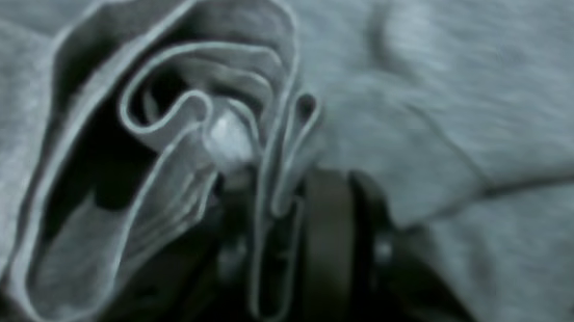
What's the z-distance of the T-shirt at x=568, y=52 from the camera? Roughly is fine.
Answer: around 20cm
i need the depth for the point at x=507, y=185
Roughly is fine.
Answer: around 19cm
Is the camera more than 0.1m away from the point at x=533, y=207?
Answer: yep
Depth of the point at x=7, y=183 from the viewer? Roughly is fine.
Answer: around 14cm
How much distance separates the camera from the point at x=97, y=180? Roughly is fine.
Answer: around 15cm
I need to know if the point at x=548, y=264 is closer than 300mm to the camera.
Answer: yep
